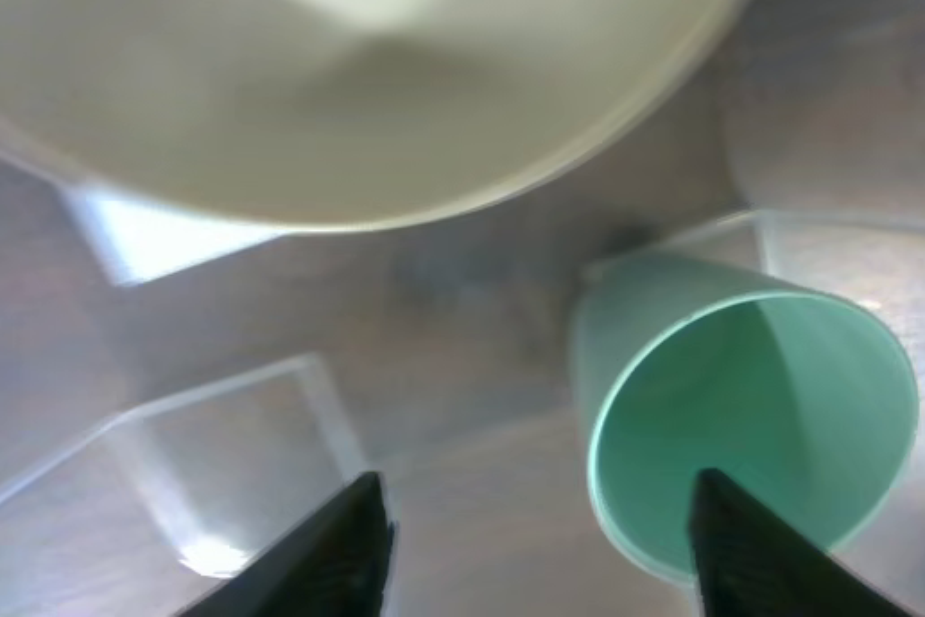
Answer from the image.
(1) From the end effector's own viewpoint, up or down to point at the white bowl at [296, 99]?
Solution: Up
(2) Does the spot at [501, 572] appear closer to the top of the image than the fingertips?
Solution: No
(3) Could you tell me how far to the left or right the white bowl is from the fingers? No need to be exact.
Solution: 6cm left
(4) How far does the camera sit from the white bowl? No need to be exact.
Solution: 15cm
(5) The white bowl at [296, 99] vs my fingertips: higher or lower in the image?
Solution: Higher
